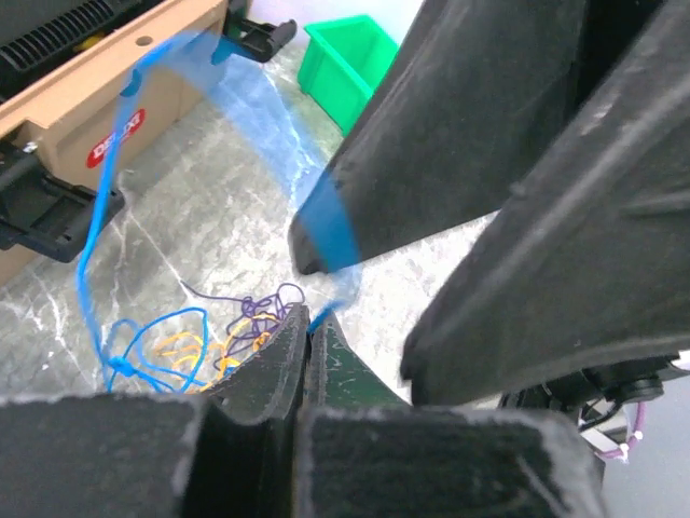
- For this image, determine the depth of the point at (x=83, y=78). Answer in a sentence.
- It's about 28.5 centimetres away.
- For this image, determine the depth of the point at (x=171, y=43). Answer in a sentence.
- It's about 34.5 centimetres away.
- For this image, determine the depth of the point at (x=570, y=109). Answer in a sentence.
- It's about 11.3 centimetres away.
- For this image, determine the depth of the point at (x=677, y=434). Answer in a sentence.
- It's about 56.1 centimetres away.
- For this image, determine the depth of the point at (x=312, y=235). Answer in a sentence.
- It's about 9.2 centimetres away.
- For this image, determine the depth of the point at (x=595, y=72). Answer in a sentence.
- It's about 10.8 centimetres away.
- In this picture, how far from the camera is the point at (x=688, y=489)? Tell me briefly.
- 52.6 centimetres.
